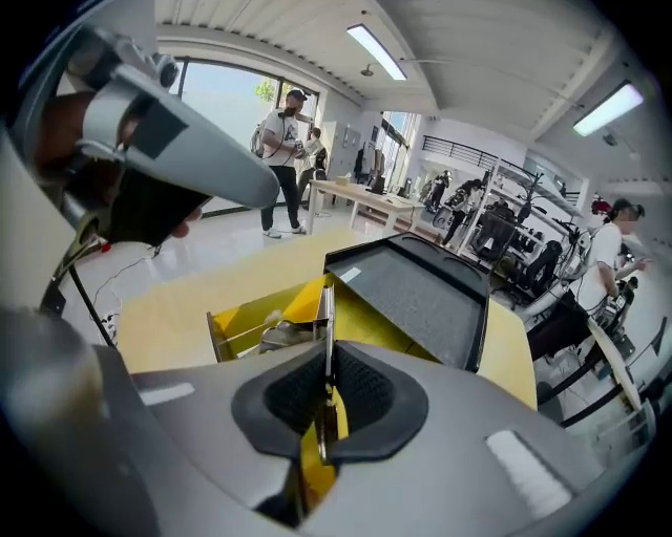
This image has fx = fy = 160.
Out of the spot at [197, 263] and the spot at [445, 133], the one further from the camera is the spot at [445, 133].
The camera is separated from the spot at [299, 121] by 6.5 meters.
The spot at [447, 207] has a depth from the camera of 5.8 meters.
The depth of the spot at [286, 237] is 5.3 meters.
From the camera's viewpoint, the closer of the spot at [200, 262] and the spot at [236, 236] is the spot at [200, 262].
